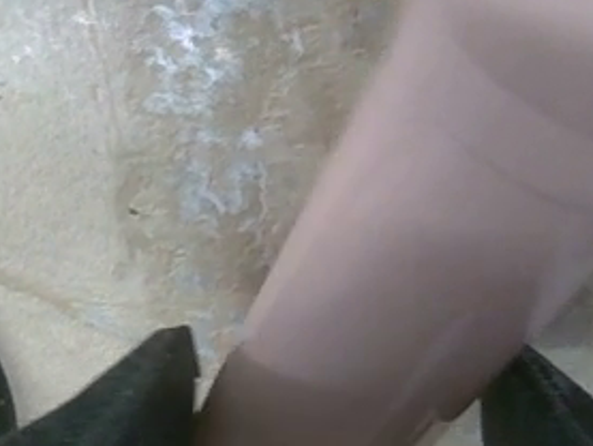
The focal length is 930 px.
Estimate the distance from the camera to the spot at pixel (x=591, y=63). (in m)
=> About 0.097 metres.
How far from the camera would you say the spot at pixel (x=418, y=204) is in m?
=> 0.112 metres.
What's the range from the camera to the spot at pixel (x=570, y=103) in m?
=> That's 0.101 metres.
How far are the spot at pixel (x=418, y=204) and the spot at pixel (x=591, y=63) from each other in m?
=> Roughly 0.027 metres in a straight line.
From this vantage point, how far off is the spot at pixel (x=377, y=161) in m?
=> Roughly 0.114 metres.
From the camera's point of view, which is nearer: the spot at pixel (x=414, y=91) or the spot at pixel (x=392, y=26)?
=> The spot at pixel (x=414, y=91), by the look of it.
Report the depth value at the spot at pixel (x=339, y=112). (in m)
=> About 0.140 metres from the camera.
